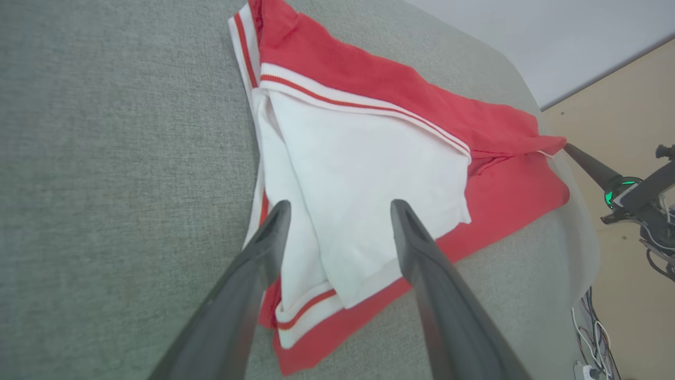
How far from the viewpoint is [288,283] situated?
0.397 feet

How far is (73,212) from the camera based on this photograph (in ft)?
0.316

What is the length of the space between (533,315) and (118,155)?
0.370m

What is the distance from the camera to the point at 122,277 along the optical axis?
100 mm

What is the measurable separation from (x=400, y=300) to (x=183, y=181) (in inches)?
5.78

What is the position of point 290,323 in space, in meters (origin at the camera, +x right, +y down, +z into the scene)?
(-0.021, 0.054, 0.113)

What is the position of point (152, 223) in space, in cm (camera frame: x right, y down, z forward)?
(-8.1, 0.9, 10.9)

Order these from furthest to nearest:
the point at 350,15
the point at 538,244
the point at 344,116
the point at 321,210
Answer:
the point at 538,244
the point at 350,15
the point at 344,116
the point at 321,210

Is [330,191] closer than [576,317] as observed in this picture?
Yes

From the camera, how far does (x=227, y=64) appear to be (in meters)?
0.152

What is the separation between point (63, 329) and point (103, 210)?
0.046 metres

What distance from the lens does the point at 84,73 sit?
11.1 cm

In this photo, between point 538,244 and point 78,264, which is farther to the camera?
point 538,244

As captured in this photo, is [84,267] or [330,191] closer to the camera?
[84,267]

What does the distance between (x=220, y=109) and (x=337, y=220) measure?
0.296 ft

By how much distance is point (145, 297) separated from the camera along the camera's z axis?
0.335 feet

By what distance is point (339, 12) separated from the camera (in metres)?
0.244

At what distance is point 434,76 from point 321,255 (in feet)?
0.868

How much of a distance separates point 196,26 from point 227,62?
30 mm

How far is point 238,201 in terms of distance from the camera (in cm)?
13.0

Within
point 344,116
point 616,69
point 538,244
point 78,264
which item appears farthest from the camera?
point 616,69

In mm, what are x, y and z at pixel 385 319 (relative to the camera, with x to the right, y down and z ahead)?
(30, 74, 161)

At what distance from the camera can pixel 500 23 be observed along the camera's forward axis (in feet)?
2.025
